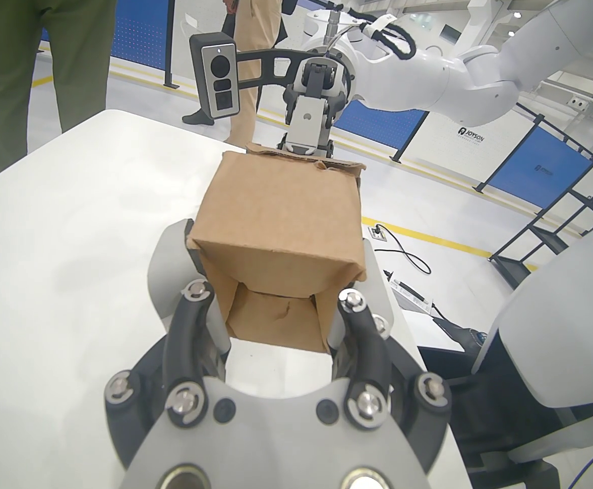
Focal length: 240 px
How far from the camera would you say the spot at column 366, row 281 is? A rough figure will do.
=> I'd say 11 cm.
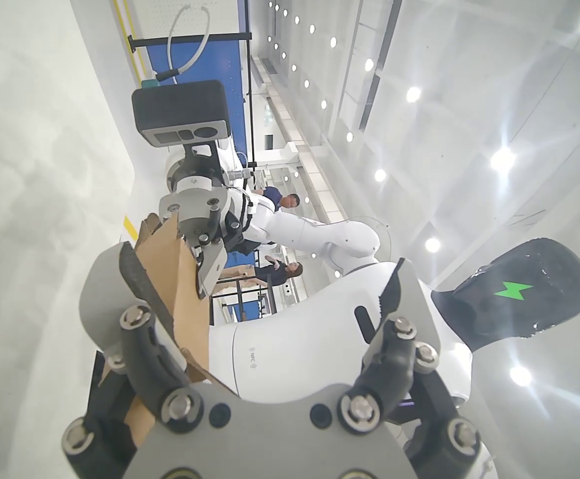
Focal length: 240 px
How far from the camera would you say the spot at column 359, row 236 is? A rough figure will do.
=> I'd say 62 cm.
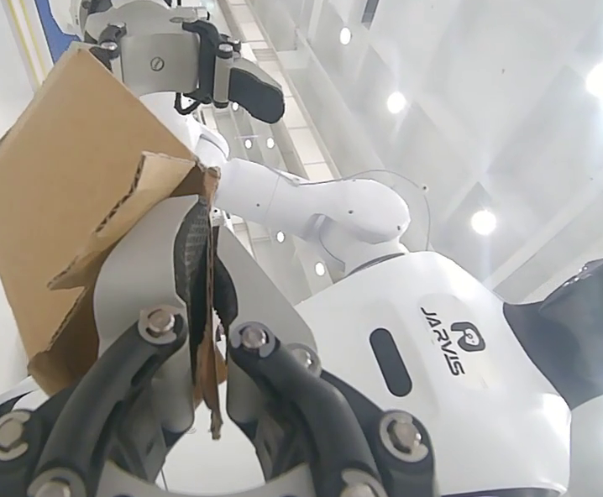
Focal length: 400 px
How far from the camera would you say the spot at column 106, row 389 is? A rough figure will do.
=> I'd say 7 cm.
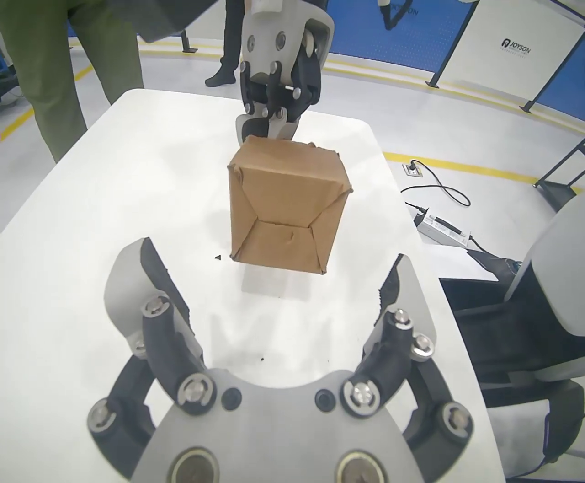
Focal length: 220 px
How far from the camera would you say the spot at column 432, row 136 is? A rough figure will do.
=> I'd say 183 cm.
